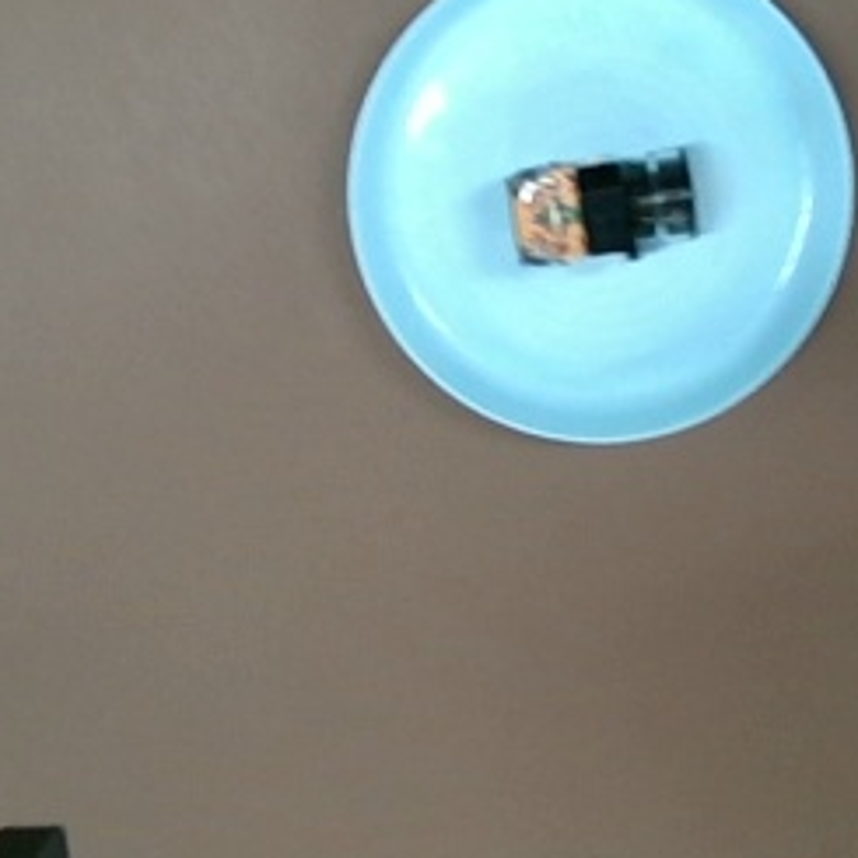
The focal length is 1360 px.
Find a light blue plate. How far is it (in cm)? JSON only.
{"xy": [583, 47], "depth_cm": 50.1}
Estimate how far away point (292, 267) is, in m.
0.527
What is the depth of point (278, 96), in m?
0.512
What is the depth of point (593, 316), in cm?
52.5
